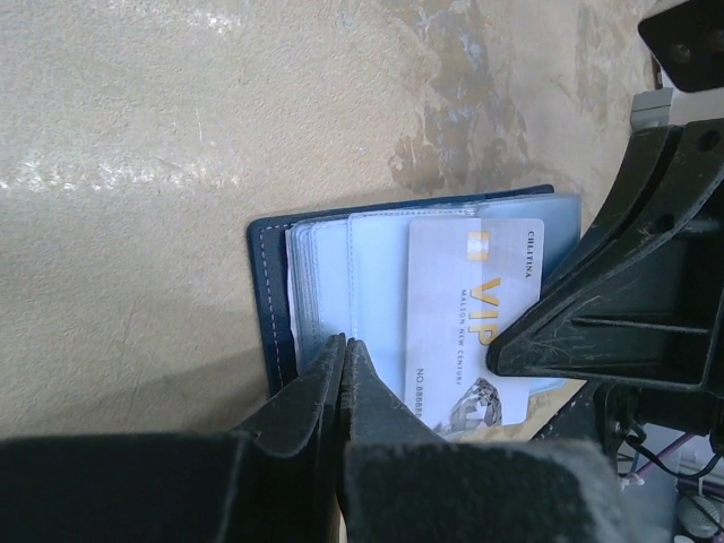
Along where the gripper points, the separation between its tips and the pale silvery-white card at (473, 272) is 0.031 m.
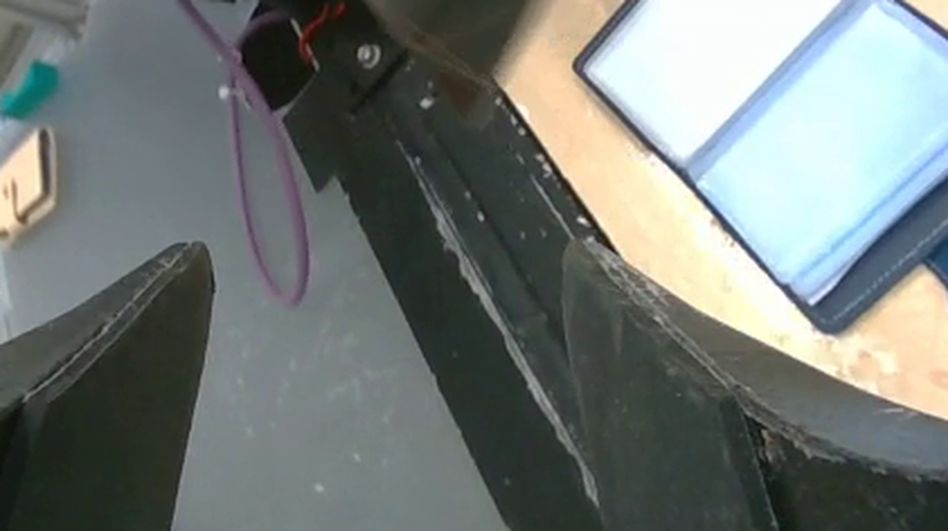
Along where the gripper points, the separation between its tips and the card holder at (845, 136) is 0.122 m.
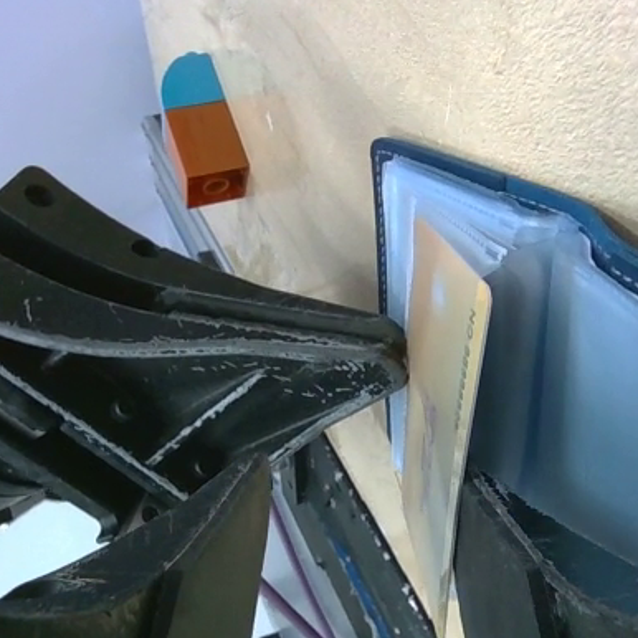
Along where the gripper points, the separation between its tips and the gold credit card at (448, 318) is 0.009 m.
